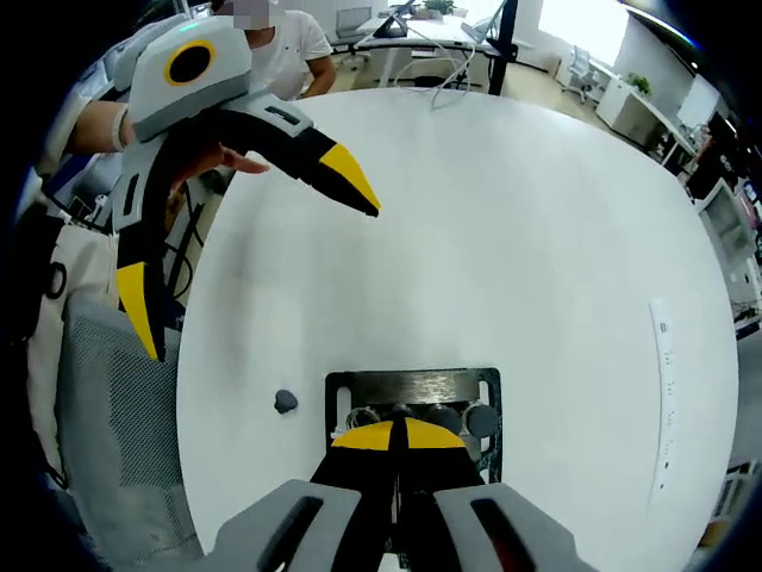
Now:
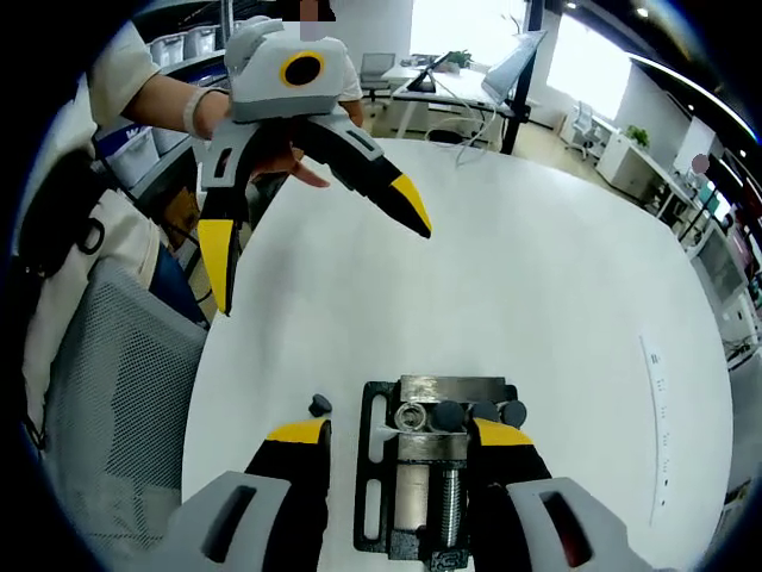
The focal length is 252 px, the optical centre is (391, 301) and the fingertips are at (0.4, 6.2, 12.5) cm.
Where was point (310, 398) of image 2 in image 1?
[274, 396]
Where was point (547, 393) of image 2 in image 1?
[542, 379]
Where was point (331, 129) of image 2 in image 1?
[247, 111]
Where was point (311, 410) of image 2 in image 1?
[277, 408]
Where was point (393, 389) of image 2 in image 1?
[353, 384]
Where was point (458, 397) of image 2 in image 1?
[423, 396]
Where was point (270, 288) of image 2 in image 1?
[232, 285]
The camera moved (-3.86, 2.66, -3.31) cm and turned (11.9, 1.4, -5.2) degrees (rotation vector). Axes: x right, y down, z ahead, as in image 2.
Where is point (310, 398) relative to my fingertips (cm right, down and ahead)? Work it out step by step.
Match in image 1: (274, 396)
Lens distortion: too large to triangulate
Depth ~ 20.0 cm
Right of the camera ~ -7.0 cm
Down from the camera ~ 8.4 cm
Offset = (right, down, depth) - fingertips = (-7.0, 8.4, 20.0) - (0.4, 6.2, 12.5) = (-7.4, 2.2, 7.5) cm
Between the fingers? no
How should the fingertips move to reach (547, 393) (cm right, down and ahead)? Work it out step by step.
Match in image 1: (542, 379)
Lens distortion: significant, but it mostly cancels in the depth
Without the rotation = (542, 379) rotated by (-11.9, -1.4, 5.2) degrees = (537, 454)
Parallax in y = 454 - 393 = 61 px
Pixels from centre = 454 - 301 = 153 px
Depth = (focal length * move down - pixels from centre * move ahead) / parallax = (252 * 2.66 - 153 * (-3.31)) / 61 = (670.32 - (-506.43)) / 61 = 1176.75 / 61 = 19.3 cm
Right of the camera ~ 14.6 cm
Down from the camera ~ 8.7 cm
Offset = (right, down, depth) - fingertips = (14.6, 8.7, 19.3) - (0.4, 6.2, 12.5) = (14.2, 2.5, 6.8) cm
Between the fingers? no
